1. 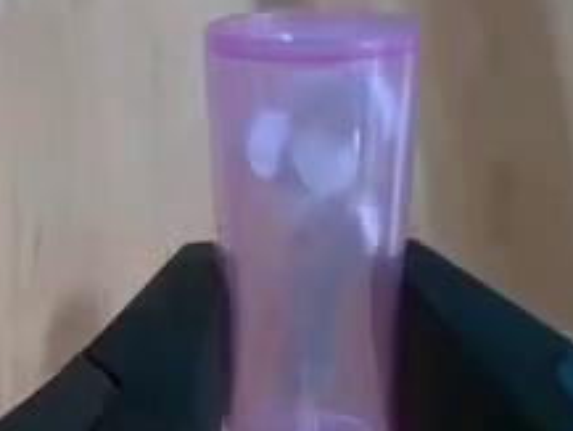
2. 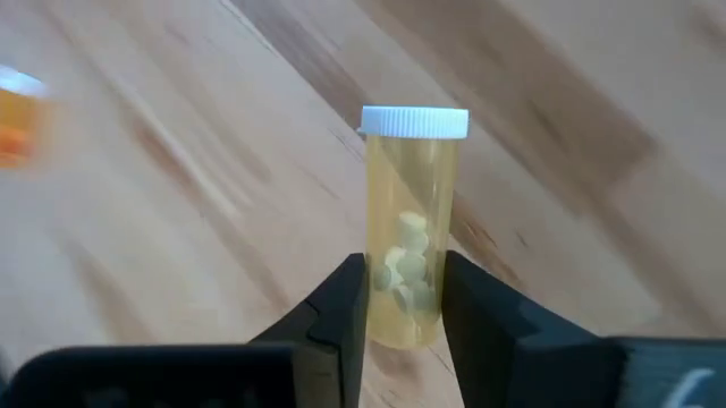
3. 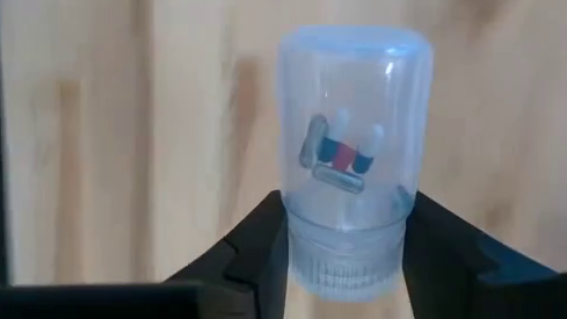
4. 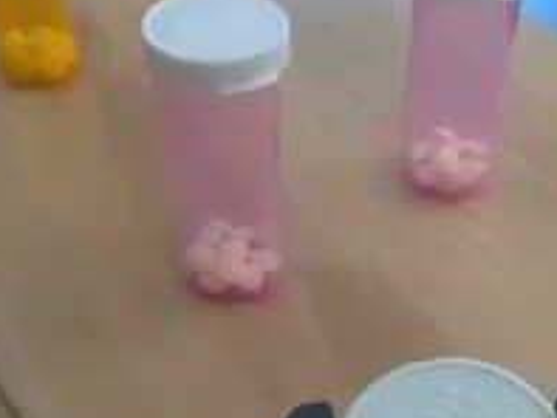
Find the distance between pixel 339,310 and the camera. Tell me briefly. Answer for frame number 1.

Pixel 339,310 is at a depth of 9.6 cm.

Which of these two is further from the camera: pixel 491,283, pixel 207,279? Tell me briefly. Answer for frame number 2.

Of pixel 491,283 and pixel 207,279, the one sitting further away is pixel 207,279.

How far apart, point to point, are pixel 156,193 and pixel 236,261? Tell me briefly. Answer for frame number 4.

In the real scene, pixel 156,193 and pixel 236,261 are separated by 4.2 cm, point to point.

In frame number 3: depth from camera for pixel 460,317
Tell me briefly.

Along the camera's viewing axis, pixel 460,317 is 6.5 cm out.

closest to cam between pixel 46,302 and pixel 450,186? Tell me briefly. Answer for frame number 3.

Between pixel 46,302 and pixel 450,186, the one closer to the camera is pixel 46,302.

